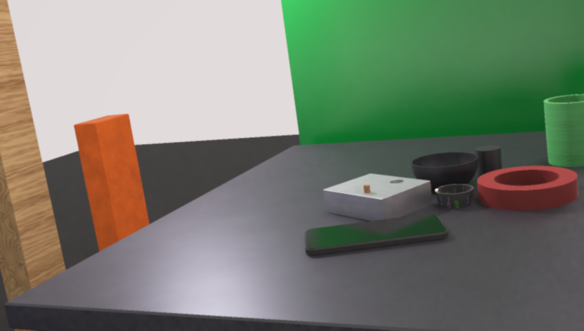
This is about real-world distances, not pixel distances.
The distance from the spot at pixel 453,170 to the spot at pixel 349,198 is 14 centimetres.
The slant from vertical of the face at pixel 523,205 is 0 degrees.
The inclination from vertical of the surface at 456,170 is 6 degrees.
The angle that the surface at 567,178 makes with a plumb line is 89 degrees.
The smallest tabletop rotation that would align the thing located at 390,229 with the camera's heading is 88 degrees.
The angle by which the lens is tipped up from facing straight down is 78 degrees.
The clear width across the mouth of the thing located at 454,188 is 4 centimetres.
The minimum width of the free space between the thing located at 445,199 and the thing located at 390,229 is 4 centimetres.
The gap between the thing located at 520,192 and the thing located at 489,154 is 5 centimetres.
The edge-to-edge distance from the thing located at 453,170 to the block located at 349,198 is 3 centimetres.
